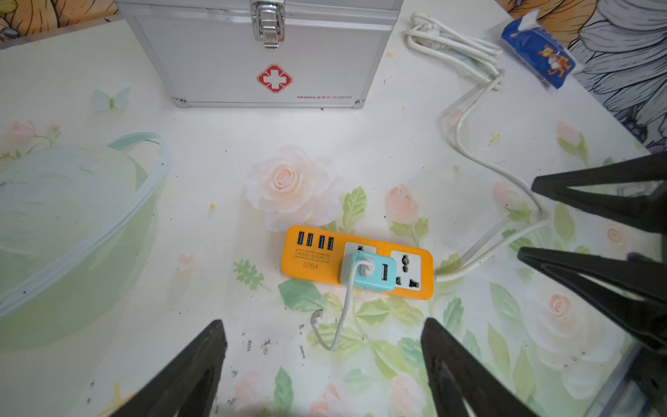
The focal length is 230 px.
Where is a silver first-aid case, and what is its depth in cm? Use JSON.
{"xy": [232, 52], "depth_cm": 24.6}
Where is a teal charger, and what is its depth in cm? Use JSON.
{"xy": [380, 283], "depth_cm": 19.5}
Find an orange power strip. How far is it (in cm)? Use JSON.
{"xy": [316, 249], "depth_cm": 24.1}
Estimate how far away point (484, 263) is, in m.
0.30
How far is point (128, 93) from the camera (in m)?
0.31
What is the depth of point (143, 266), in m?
0.24
